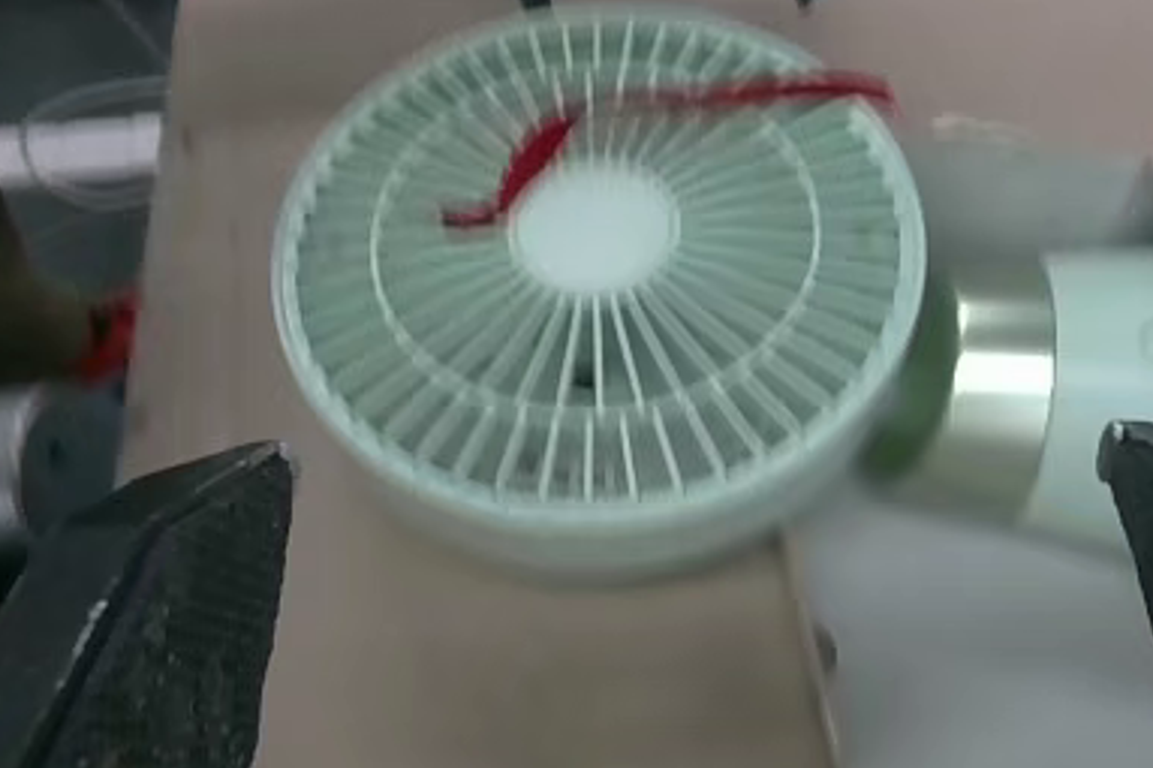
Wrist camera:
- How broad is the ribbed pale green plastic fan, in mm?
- Roughly 134mm
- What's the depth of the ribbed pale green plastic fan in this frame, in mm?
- Roughly 237mm
